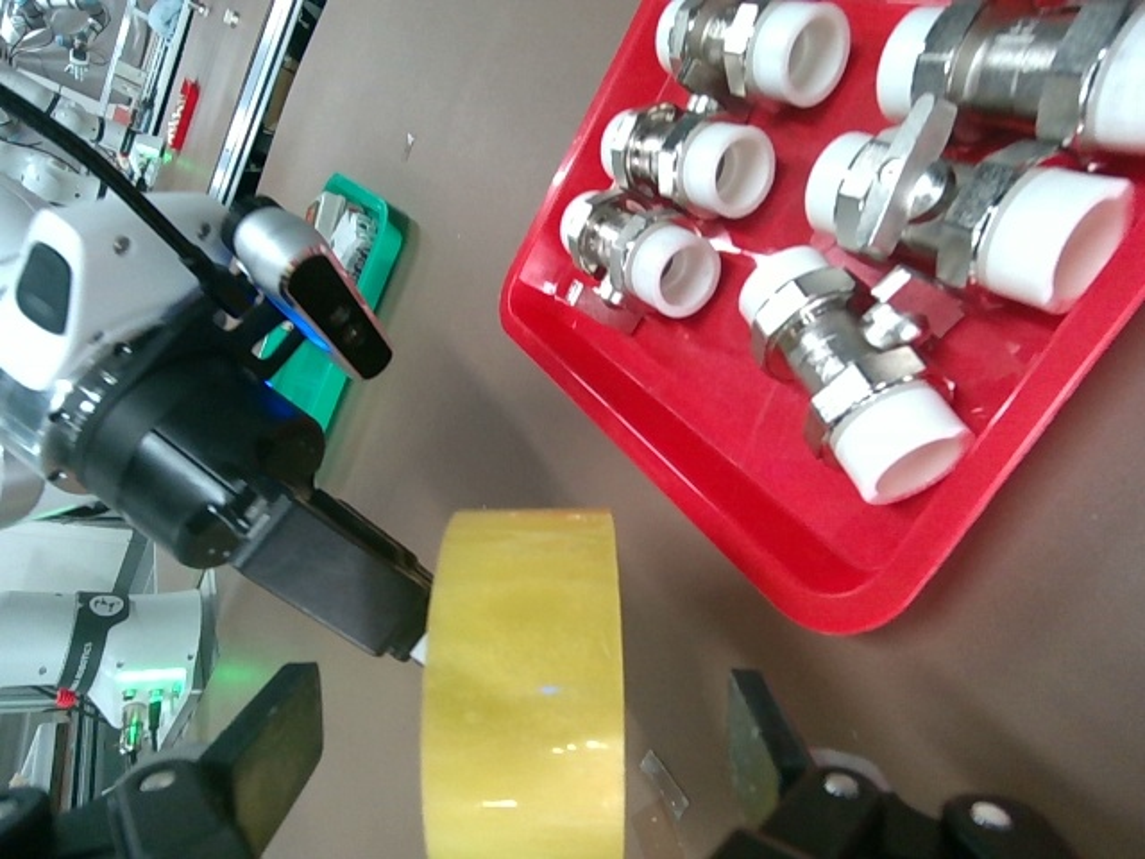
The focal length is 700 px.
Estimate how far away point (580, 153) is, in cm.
43.2
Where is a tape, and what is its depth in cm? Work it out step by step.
Location: (523, 680)
Opposite edges: (423, 684), (623, 684)
Size in the image = 623 - 423 = 200 px
Actual size ≈ 4.9 cm
Distance = focal length × actual size / size in the image = 700 × 4.9 / 200 = 17.2 cm
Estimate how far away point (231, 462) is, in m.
0.239
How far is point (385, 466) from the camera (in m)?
0.618
